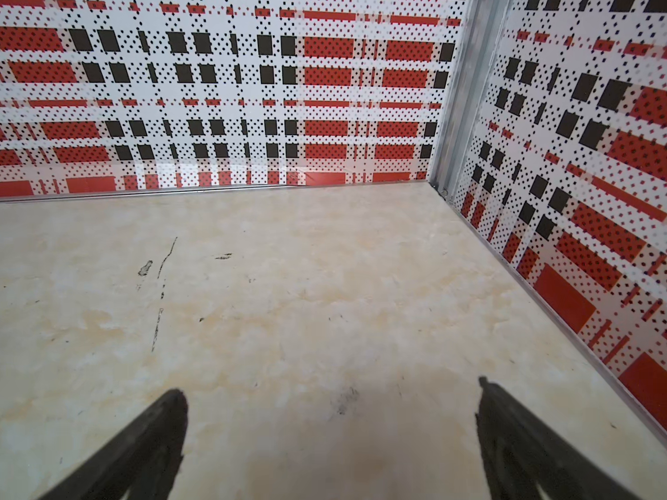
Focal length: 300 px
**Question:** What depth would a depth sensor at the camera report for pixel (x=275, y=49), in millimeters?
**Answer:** about 388 mm

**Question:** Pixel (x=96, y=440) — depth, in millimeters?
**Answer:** about 190 mm

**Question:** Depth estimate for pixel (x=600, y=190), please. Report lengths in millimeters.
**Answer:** about 295 mm

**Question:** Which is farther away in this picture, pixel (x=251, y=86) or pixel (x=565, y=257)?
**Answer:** pixel (x=251, y=86)

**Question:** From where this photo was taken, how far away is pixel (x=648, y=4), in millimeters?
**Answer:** about 248 mm

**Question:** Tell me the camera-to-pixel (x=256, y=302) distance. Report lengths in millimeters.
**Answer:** about 295 mm

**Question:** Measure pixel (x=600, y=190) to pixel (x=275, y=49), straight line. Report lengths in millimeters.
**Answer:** about 396 mm

